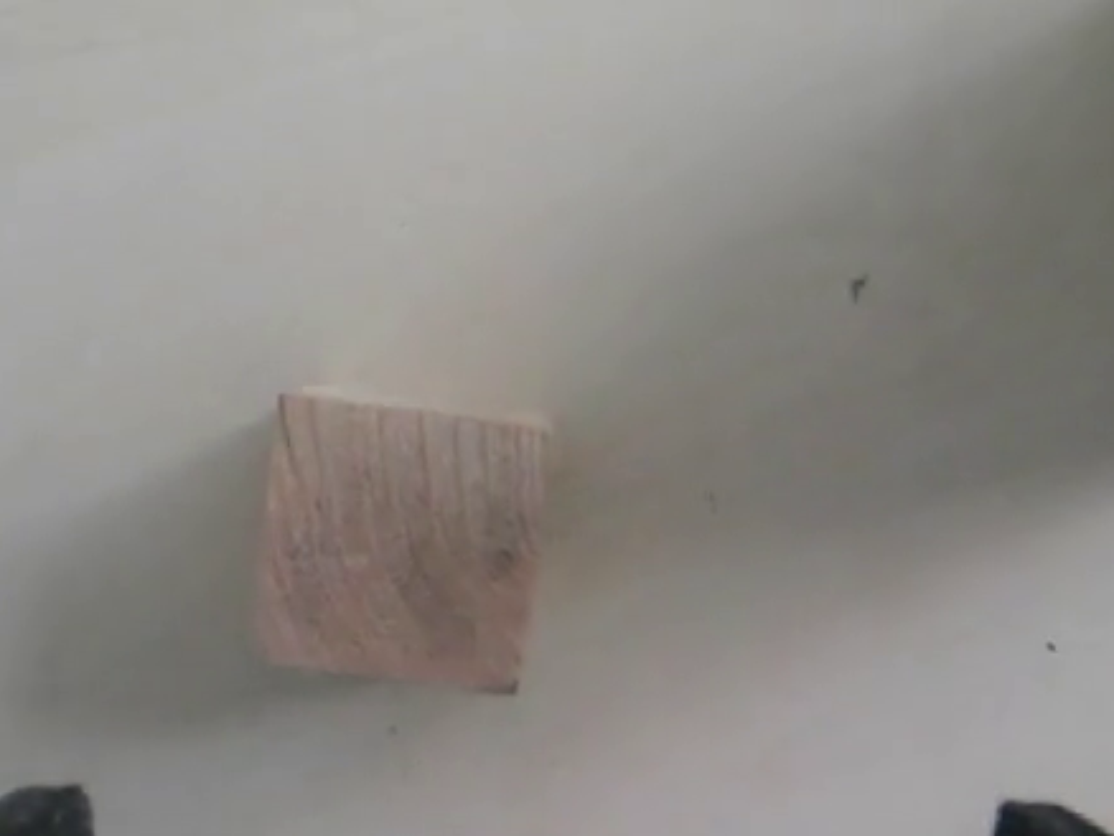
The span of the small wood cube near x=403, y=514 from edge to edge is 3.9 cm.
